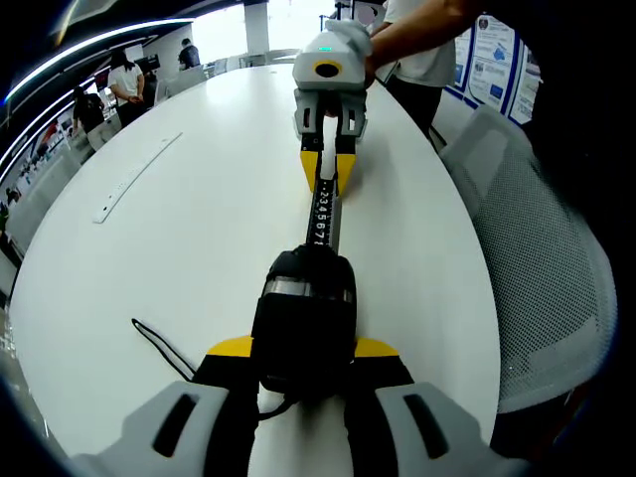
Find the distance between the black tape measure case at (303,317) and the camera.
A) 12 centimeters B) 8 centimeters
B)
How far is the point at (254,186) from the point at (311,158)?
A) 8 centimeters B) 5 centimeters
A)
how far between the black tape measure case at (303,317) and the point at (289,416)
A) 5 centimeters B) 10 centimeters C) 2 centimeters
B)
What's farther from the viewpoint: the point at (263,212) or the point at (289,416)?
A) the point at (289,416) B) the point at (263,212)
B)
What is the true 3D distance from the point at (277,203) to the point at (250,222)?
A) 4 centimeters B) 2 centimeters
A)
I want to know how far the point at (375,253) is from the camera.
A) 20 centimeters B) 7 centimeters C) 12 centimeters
A)
